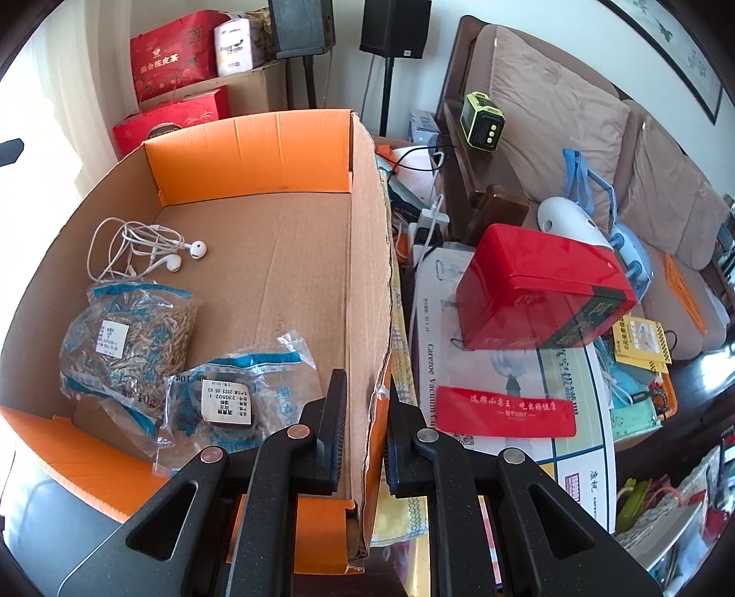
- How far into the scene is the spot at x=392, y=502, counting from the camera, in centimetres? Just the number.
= 13.3
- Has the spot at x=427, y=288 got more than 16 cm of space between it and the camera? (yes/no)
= yes
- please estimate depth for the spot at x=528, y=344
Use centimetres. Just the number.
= 27.9
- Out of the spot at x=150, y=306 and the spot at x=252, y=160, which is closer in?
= spot at x=150, y=306
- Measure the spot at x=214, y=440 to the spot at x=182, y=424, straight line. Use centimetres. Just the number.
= 2.6
